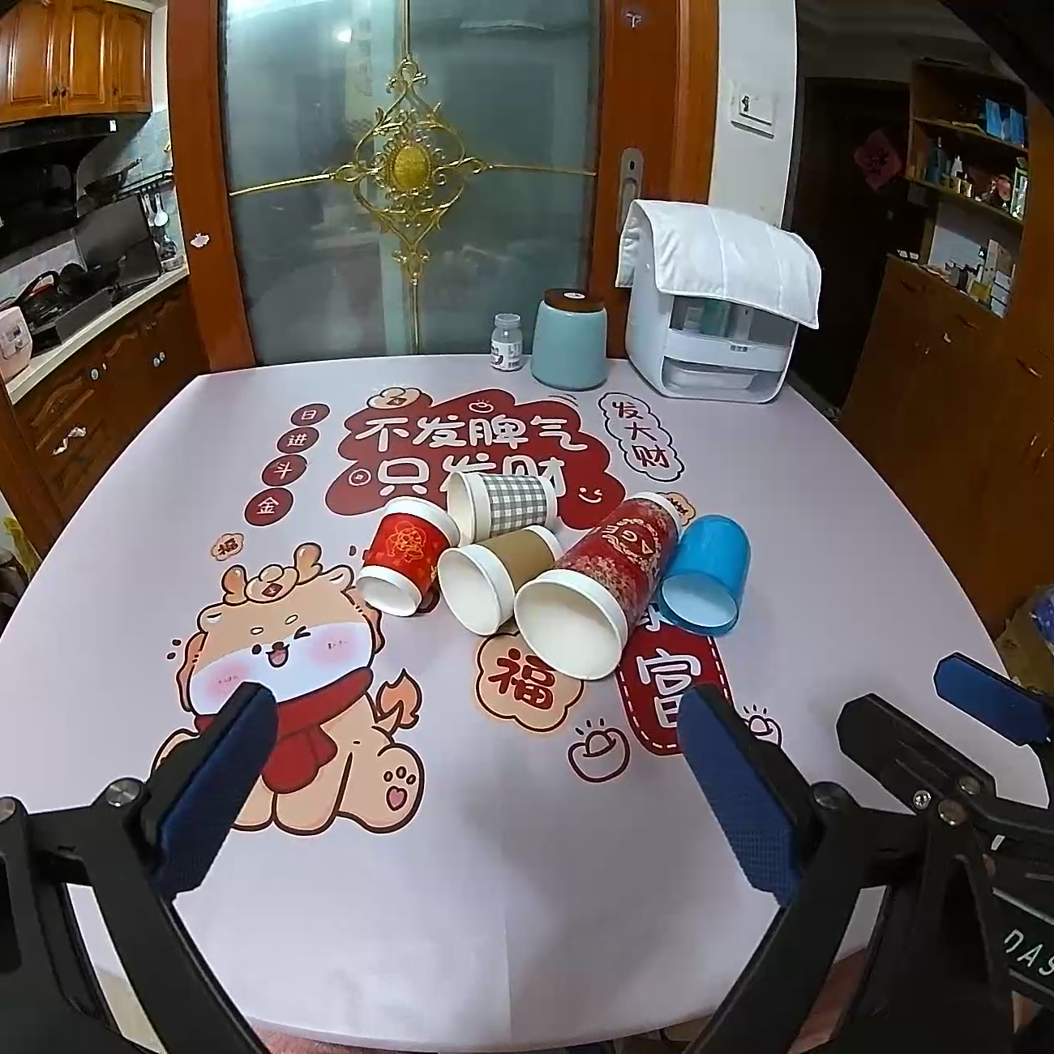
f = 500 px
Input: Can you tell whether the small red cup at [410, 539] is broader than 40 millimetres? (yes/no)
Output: yes
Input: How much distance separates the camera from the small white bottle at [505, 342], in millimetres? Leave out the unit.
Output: 724
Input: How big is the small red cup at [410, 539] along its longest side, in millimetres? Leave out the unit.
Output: 98
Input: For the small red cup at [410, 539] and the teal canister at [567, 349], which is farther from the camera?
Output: teal canister
